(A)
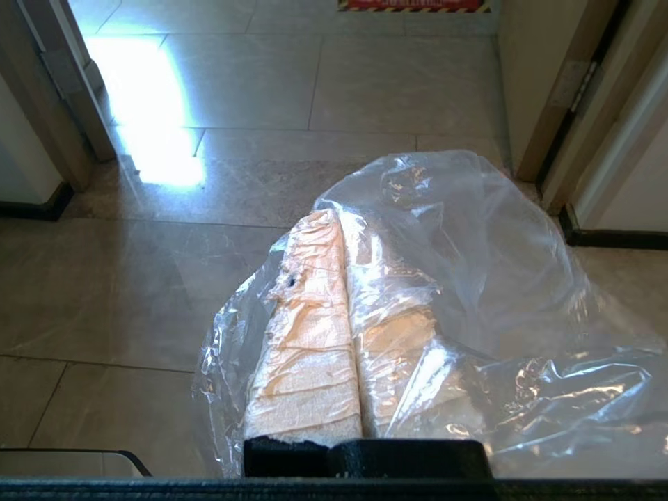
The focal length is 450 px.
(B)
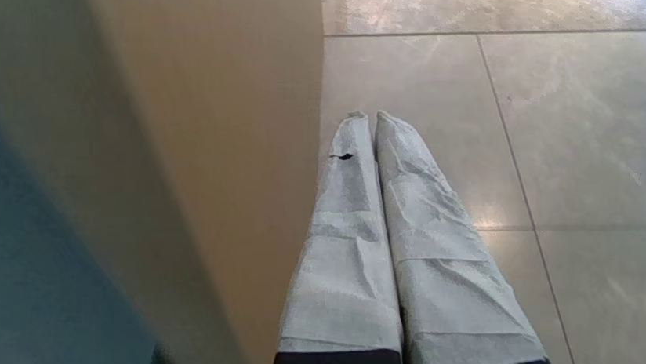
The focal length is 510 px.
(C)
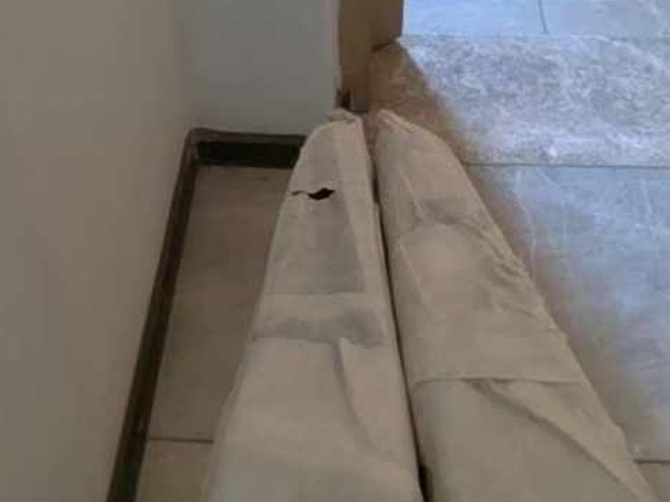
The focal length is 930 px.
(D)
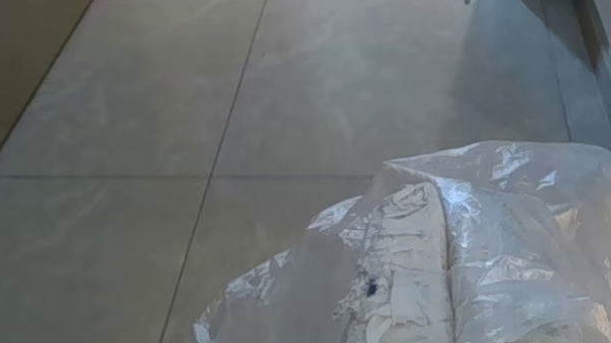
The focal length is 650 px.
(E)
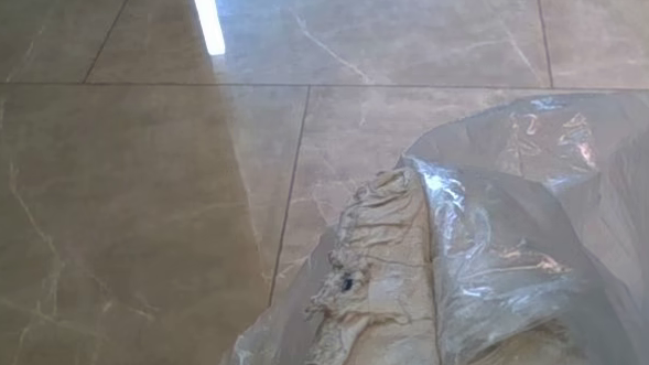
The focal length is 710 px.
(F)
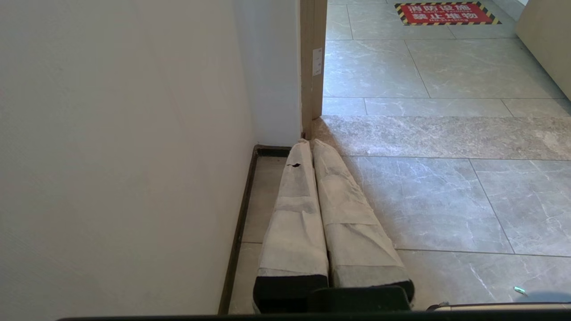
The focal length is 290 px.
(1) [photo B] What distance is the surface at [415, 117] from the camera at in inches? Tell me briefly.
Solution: 44.5 inches from the camera.
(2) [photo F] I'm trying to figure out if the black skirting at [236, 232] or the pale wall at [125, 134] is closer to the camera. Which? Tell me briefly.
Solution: Looks like the pale wall.
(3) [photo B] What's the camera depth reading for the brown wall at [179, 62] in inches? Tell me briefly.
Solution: Roughly 9.4 inches.
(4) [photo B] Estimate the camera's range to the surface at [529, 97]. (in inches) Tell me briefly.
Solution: About 45.0 inches.
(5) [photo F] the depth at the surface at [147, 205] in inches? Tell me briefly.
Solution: Depth: 14.8 inches.
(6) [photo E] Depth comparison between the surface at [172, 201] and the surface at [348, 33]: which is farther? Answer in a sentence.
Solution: The surface at [348, 33], it's more distant.
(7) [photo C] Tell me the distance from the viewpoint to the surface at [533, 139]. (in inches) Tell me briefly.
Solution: 43.7 inches from the camera.
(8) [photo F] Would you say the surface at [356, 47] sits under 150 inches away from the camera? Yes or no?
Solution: yes
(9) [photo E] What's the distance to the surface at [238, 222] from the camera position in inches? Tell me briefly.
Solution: About 40.6 inches.
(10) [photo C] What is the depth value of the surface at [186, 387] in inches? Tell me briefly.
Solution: Looks like 35.3 inches.
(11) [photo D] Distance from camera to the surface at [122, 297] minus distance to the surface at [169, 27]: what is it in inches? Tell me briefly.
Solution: Estimated -20.6 inches.
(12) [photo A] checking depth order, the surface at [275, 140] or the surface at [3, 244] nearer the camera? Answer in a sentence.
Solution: The surface at [3, 244] is the nearer one.
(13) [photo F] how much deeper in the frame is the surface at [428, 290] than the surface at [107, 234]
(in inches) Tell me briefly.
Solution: Roughly 17.2 inches farther from the camera.
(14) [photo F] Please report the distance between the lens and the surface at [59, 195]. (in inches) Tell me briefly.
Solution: Somewhere near 9.5 inches.
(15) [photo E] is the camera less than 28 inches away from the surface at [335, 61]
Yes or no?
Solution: no
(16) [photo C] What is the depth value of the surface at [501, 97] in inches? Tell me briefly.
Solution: About 45.7 inches.
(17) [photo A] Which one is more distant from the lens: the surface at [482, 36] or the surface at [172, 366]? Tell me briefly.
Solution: The surface at [482, 36].
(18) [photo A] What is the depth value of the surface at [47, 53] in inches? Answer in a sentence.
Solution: That's 36.4 inches.
